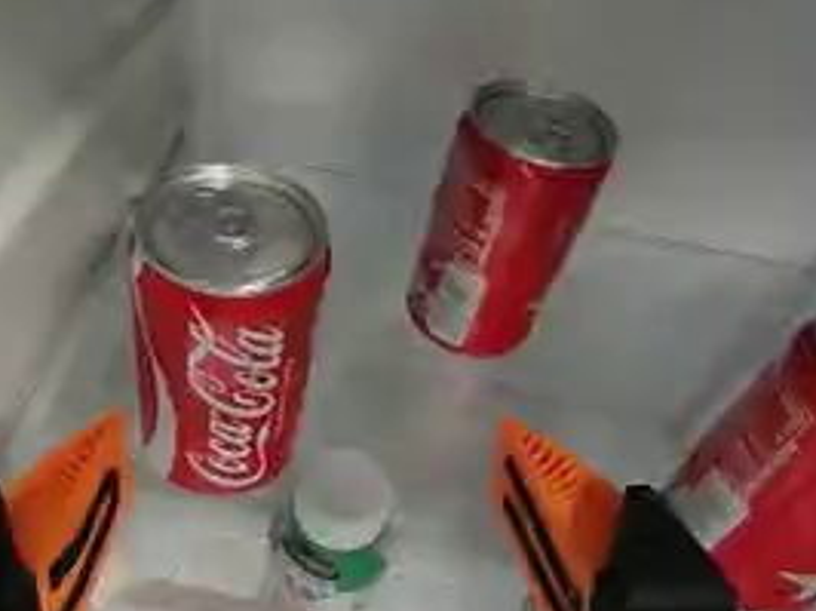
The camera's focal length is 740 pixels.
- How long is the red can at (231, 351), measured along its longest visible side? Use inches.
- 4.4 in
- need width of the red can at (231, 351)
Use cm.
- 5.2 cm
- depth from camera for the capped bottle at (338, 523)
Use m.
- 0.298 m
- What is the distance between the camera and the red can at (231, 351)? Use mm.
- 202 mm
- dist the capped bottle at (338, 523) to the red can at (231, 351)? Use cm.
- 12.6 cm
